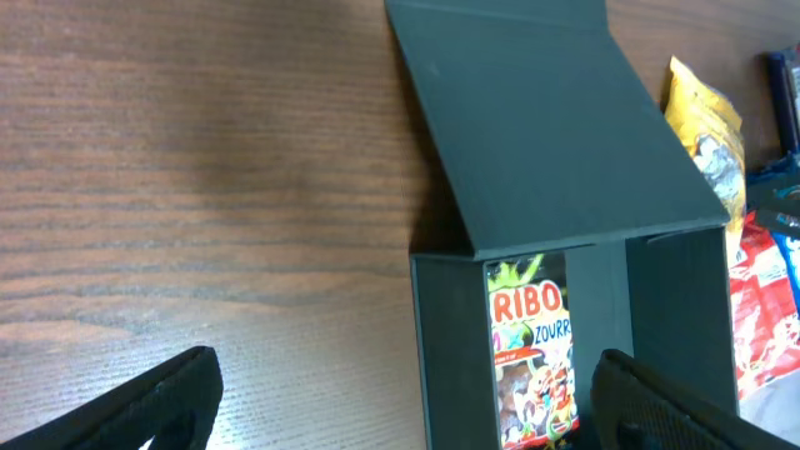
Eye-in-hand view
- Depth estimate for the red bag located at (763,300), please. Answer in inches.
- 14 inches
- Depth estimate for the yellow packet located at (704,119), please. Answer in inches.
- 14 inches
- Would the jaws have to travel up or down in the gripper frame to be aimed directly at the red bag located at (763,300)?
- down
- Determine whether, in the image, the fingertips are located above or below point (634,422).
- above
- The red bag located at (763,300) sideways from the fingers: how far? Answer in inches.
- right 13 inches
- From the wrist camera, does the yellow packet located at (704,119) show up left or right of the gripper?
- right
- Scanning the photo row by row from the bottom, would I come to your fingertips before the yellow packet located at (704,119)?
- yes
